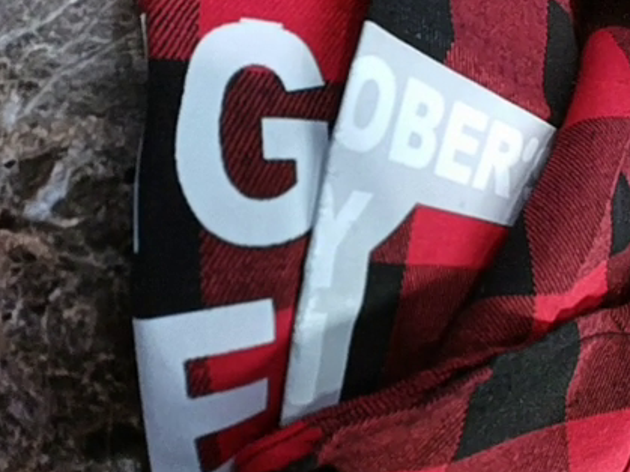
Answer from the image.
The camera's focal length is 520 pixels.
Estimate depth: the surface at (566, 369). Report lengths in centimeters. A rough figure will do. 11 cm
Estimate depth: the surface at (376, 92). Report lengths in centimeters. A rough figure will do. 8 cm
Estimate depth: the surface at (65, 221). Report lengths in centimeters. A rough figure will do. 7 cm
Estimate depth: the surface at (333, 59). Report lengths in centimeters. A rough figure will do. 8 cm
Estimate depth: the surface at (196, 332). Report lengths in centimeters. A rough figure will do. 8 cm
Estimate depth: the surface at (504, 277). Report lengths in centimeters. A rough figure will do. 11 cm
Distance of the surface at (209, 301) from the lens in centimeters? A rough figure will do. 8 cm
